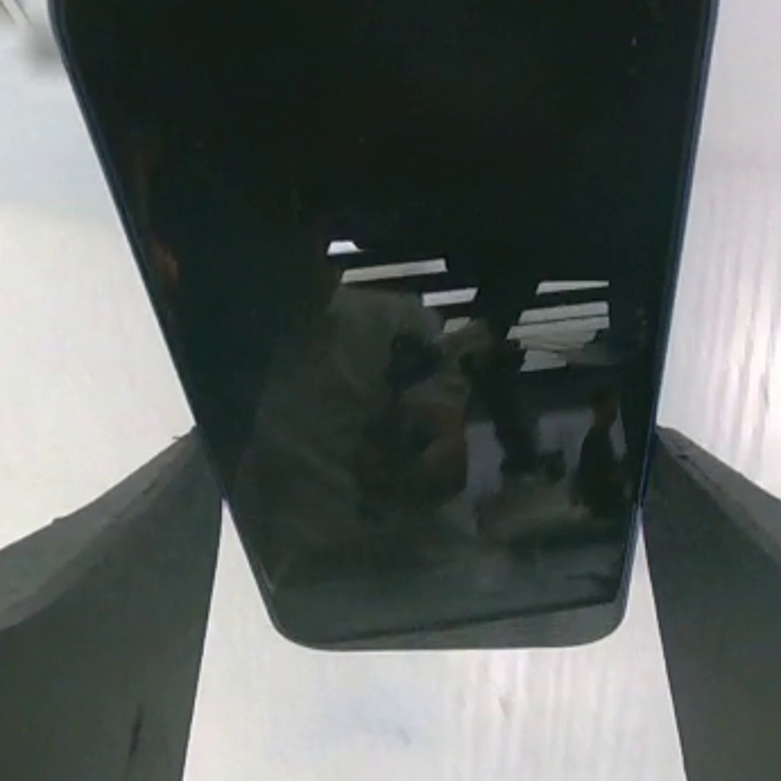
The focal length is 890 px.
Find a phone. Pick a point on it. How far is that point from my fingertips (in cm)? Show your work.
Where the fingertips would meet: pixel (433, 451), depth ≈ 14.9 cm
Phone: pixel (390, 109), depth ≈ 9.9 cm
Forward = object depth − fingertip depth = 9.9 − 14.9 = -5.0 cm
Right of the fingertips ≈ -0.4 cm
Down from the fingertips ≈ -4.4 cm
Total distance = √(forward² + right² + down²) = √((-5.0)² + (-0.4)² + (-4.4)²) = 6.7 cm
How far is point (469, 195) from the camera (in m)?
0.107
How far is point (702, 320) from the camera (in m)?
0.203
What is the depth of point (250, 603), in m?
0.230
